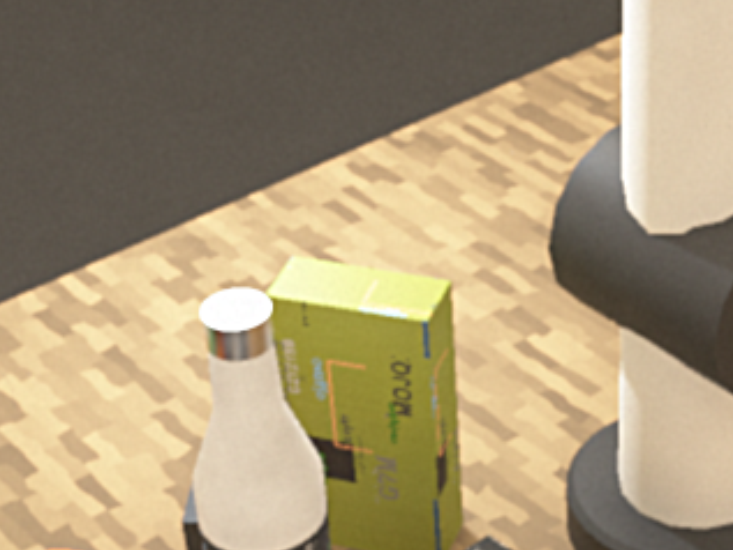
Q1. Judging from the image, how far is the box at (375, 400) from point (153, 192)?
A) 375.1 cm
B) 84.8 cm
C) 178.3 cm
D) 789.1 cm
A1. C) 178.3 cm

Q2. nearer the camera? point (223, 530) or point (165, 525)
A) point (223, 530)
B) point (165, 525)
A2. A) point (223, 530)

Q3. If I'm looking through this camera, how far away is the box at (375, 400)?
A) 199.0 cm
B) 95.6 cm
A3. B) 95.6 cm

